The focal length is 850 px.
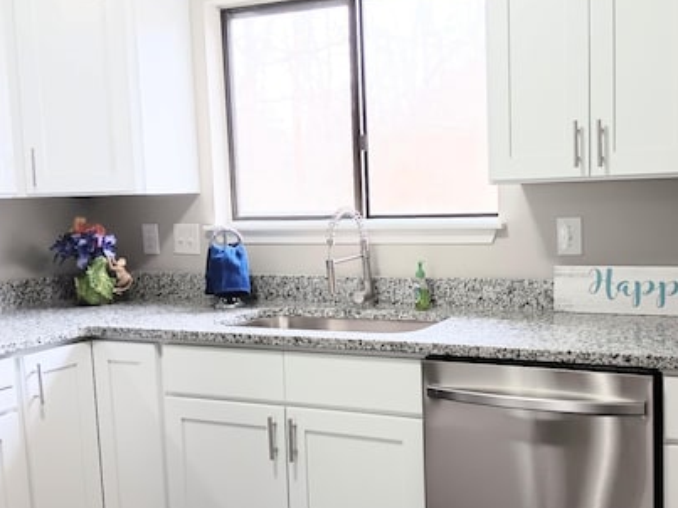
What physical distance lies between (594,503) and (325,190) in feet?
5.28

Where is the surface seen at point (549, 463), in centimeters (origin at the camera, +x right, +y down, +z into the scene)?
(52, 52, 206)

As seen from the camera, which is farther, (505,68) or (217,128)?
(217,128)

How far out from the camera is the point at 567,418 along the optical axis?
2.03 m

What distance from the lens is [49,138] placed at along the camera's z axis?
9.78 ft

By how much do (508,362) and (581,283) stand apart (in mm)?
603

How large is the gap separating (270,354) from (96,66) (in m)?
1.23

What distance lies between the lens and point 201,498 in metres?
2.66

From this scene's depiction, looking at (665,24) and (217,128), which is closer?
(665,24)

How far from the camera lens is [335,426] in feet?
7.88

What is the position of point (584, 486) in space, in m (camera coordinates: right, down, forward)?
(0.60, 0.57, 2.02)

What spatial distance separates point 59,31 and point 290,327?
4.12ft

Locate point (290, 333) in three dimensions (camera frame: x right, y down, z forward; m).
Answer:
(-0.14, 0.23, 2.47)

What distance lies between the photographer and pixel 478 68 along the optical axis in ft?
9.39

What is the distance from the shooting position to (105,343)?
109 inches

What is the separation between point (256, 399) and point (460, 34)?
1.40 metres

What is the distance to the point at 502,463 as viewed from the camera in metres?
2.13

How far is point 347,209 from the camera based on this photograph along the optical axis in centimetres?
296

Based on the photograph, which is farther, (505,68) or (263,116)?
(263,116)

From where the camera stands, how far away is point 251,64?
3.35 m

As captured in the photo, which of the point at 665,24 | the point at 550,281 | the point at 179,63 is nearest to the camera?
the point at 665,24

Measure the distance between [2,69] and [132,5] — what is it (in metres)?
0.48

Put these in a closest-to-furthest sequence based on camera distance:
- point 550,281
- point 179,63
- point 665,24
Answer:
point 665,24
point 550,281
point 179,63
